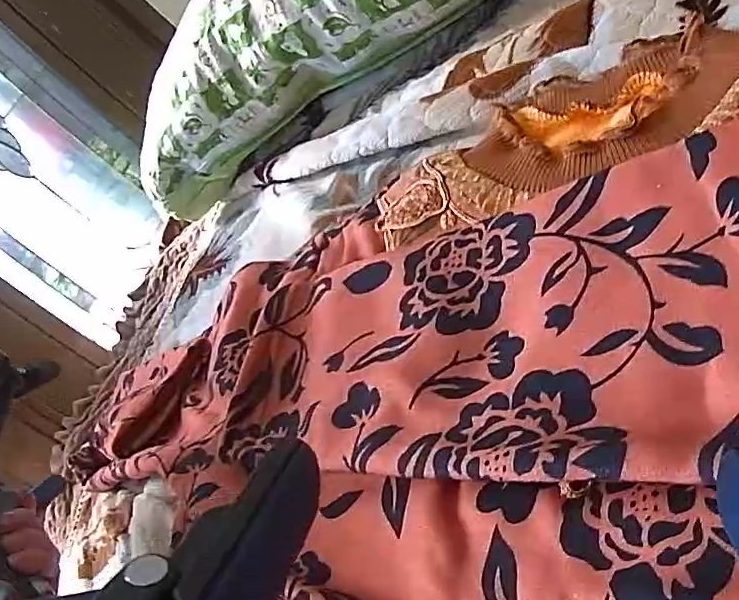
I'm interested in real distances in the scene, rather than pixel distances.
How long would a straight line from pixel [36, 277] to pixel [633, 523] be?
~104.9 cm.

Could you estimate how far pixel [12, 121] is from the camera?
~94.4 cm.

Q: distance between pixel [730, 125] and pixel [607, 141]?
~6.2 cm.

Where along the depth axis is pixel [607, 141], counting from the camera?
~25.2 cm.

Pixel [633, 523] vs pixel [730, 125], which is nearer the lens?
Pixel [633, 523].

